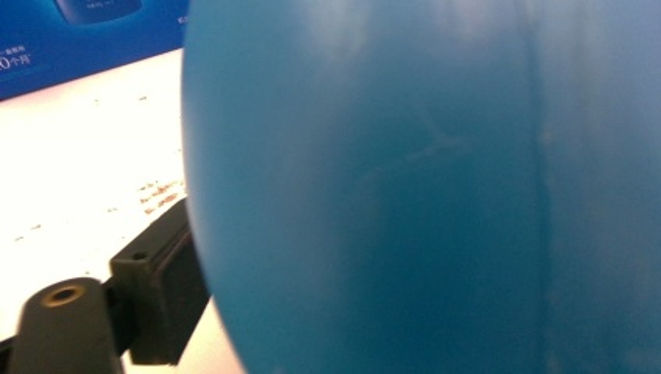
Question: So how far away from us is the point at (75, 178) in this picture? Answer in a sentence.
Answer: Its depth is about 242 millimeters.

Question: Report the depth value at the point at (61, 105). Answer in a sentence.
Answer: The camera is 304 millimeters from the point at (61, 105).

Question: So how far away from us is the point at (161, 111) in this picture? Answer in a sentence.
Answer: The point at (161, 111) sits about 296 millimeters away.

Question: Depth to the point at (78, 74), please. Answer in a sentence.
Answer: I'd estimate 330 millimeters.

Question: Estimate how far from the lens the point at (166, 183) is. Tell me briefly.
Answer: 238 millimeters.

